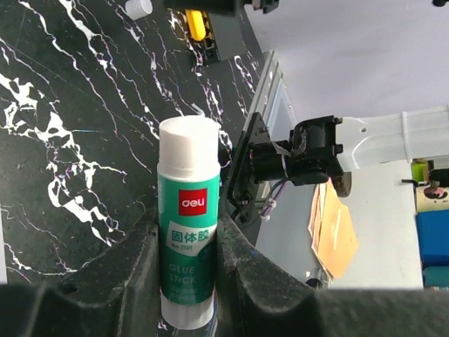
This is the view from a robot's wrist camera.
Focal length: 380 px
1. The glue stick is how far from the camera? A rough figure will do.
Estimated at 4 in.
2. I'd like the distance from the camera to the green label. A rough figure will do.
4 in.
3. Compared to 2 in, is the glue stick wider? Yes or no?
No.
